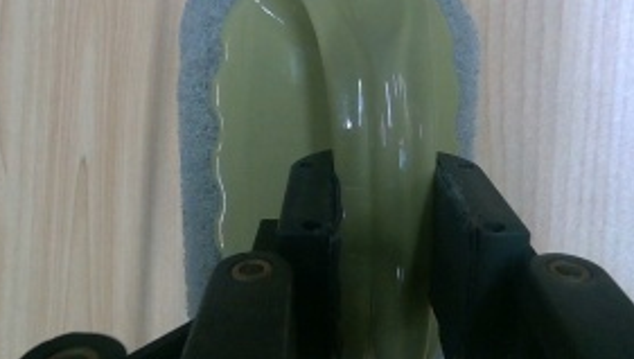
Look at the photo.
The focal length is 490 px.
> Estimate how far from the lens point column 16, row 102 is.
The camera is 248 millimeters from point column 16, row 102.
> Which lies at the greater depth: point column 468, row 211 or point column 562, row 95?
My answer is point column 562, row 95.
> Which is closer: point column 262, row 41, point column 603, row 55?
point column 262, row 41
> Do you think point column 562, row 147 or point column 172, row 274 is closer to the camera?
Point column 562, row 147 is in front.
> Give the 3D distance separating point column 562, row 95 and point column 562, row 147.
It comes to 19 millimeters.
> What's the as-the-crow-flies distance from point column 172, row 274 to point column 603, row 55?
Close to 198 millimeters.
